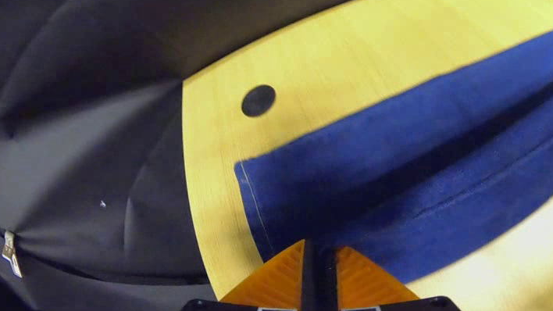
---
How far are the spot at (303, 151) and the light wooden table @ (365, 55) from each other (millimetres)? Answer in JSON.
{"result_mm": 160}
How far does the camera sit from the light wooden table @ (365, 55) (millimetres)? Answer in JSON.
{"result_mm": 275}
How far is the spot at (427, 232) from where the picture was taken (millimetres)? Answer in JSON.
{"result_mm": 181}
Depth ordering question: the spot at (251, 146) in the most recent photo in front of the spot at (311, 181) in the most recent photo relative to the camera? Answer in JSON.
{"result": false}
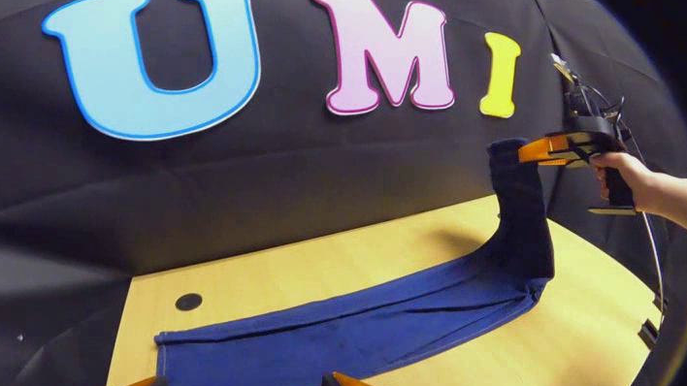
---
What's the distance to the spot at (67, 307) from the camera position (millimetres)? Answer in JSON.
{"result_mm": 413}
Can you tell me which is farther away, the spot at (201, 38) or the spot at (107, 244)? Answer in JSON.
{"result": "spot at (107, 244)"}
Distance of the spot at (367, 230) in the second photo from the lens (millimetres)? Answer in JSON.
{"result_mm": 743}
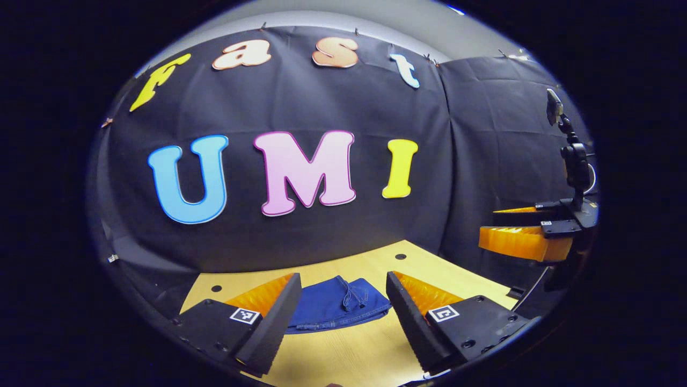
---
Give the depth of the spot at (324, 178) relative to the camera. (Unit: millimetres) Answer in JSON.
{"result_mm": 568}
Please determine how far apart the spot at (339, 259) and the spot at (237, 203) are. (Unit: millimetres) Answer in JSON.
{"result_mm": 491}
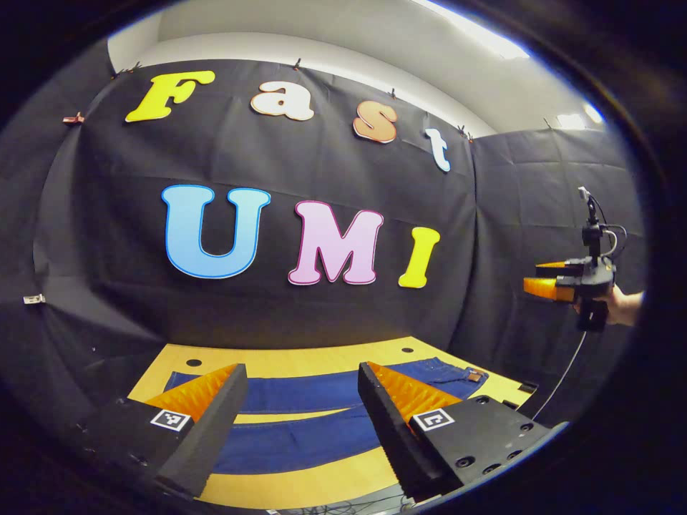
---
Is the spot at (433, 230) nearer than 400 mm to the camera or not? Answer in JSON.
{"result": false}
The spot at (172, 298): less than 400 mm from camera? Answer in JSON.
{"result": false}
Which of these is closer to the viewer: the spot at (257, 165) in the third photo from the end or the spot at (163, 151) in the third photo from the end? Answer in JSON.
{"result": "spot at (163, 151) in the third photo from the end"}
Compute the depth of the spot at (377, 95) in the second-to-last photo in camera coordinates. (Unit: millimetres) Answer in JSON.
{"result_mm": 563}
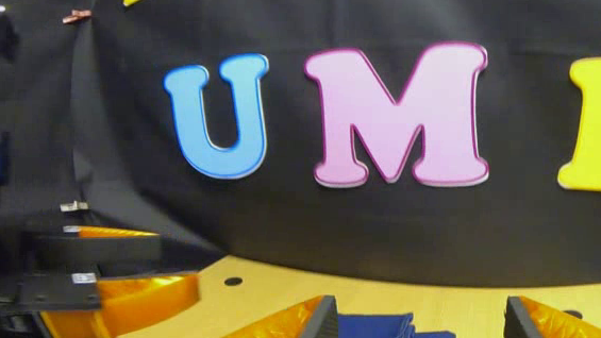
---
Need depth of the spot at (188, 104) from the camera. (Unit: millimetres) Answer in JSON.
{"result_mm": 873}
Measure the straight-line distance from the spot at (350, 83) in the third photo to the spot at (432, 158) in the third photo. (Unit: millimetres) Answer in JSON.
{"result_mm": 536}
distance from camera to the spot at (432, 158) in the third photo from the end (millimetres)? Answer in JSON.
{"result_mm": 733}
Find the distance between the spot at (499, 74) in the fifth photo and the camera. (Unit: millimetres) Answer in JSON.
{"result_mm": 516}
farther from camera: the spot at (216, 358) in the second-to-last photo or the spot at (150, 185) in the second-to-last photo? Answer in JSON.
{"result": "spot at (216, 358) in the second-to-last photo"}
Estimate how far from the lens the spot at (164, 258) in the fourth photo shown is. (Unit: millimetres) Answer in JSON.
{"result_mm": 526}
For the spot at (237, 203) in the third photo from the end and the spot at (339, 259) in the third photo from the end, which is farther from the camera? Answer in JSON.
{"result": "spot at (339, 259) in the third photo from the end"}
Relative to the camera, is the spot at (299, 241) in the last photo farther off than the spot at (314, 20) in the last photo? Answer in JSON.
{"result": true}
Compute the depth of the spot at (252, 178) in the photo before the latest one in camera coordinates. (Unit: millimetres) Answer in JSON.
{"result_mm": 625}
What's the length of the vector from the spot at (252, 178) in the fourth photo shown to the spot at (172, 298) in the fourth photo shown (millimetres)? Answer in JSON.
{"result_mm": 505}
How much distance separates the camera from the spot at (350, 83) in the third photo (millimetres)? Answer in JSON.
{"result_mm": 519}
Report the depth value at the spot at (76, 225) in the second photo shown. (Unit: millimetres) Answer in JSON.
{"result_mm": 400}
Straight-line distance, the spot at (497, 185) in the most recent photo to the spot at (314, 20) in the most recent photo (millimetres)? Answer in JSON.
{"result_mm": 545}
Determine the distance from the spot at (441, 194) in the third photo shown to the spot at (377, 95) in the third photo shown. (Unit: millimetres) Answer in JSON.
{"result_mm": 636}
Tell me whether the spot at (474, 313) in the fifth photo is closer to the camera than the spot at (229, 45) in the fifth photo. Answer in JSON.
{"result": true}
